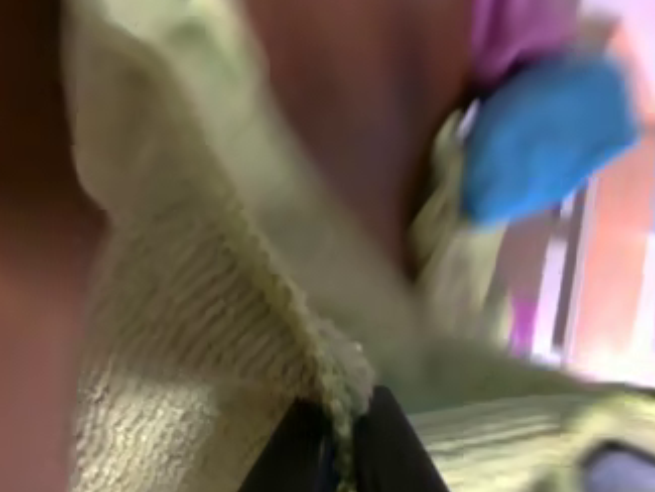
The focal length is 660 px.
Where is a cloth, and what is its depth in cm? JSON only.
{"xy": [557, 124], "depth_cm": 50.7}
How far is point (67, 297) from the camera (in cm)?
22.9
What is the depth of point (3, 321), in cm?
20.9
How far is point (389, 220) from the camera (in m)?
0.46
